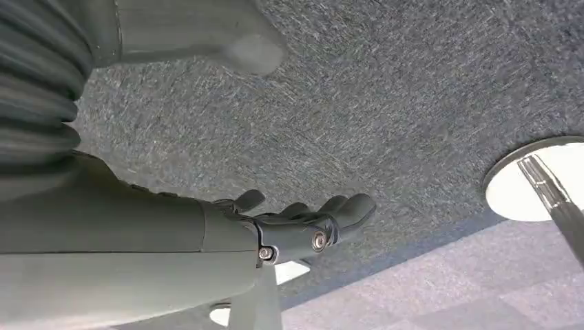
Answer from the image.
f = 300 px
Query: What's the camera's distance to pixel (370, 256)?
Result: about 115.4 cm
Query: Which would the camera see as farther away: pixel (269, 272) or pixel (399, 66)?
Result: pixel (269, 272)
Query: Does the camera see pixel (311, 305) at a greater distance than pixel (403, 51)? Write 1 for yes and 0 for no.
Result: 1
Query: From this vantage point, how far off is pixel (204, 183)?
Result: about 98.7 cm
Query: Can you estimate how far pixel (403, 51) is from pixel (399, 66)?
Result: about 3.3 cm
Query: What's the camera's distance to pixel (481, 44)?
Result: about 62.7 cm
